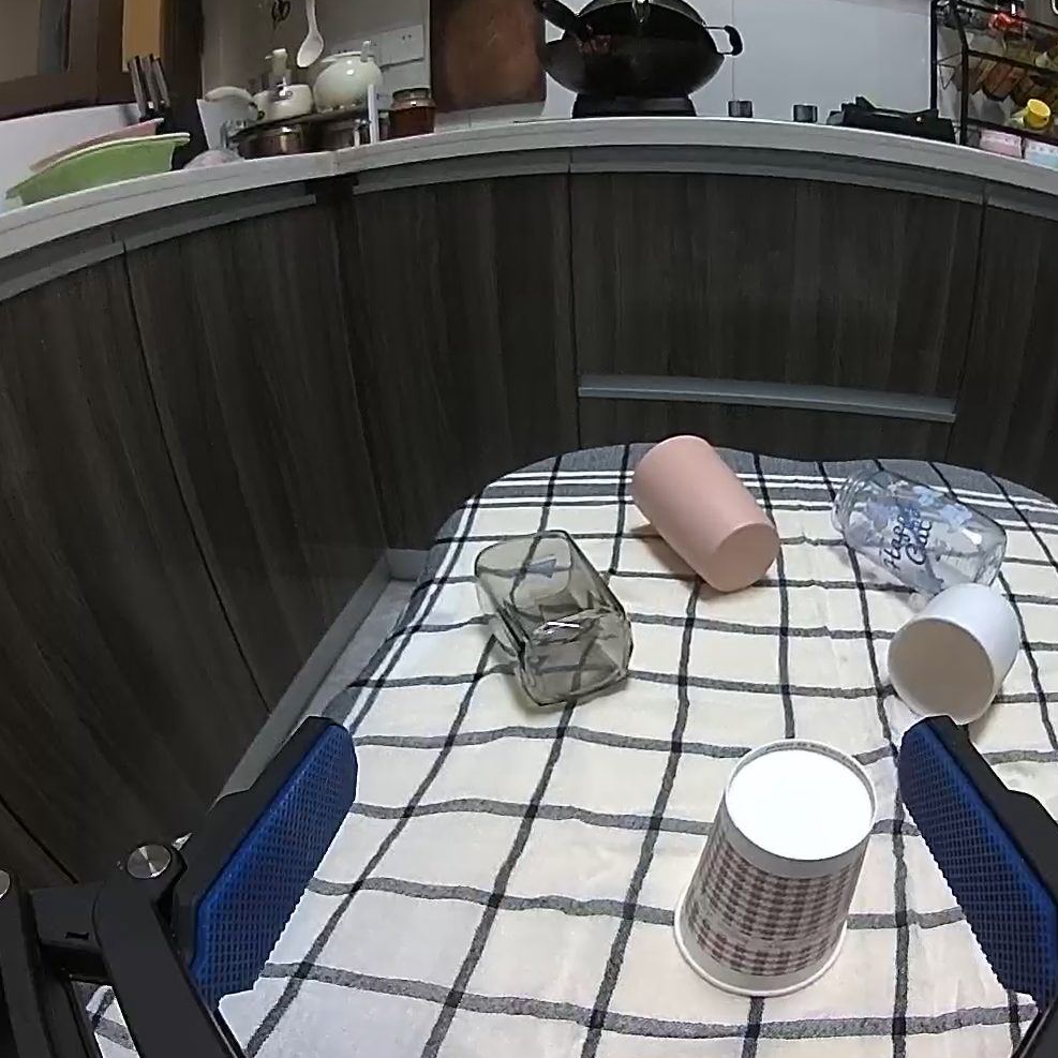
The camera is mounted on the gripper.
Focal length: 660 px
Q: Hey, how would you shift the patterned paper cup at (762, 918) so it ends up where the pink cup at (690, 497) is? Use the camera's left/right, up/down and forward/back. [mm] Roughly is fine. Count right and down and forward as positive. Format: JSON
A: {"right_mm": -2, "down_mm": -155, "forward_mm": 256}
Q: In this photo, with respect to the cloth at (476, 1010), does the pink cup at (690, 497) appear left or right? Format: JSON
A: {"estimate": "right"}
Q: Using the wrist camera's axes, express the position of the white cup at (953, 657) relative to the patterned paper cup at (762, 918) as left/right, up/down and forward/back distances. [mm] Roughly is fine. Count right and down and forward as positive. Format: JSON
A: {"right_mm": 130, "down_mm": -63, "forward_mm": 128}
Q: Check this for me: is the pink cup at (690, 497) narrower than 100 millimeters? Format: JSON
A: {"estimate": true}
